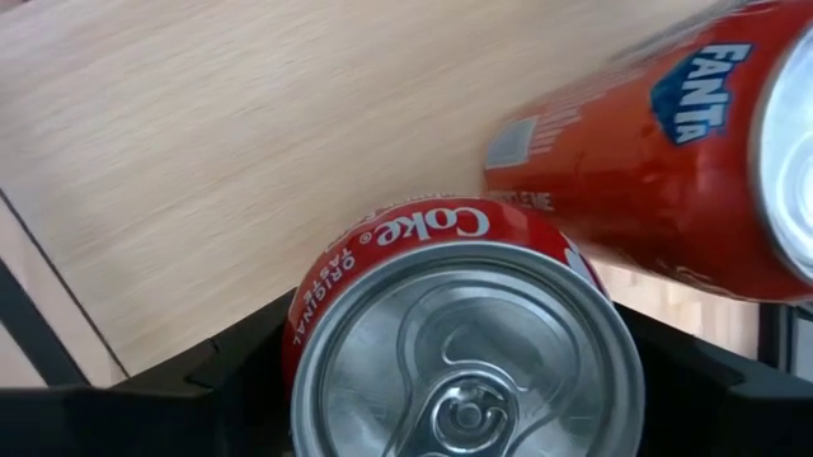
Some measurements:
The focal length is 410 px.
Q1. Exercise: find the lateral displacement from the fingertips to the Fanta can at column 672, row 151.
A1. 0.041 metres to the right.

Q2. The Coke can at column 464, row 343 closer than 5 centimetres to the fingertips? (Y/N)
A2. Y.

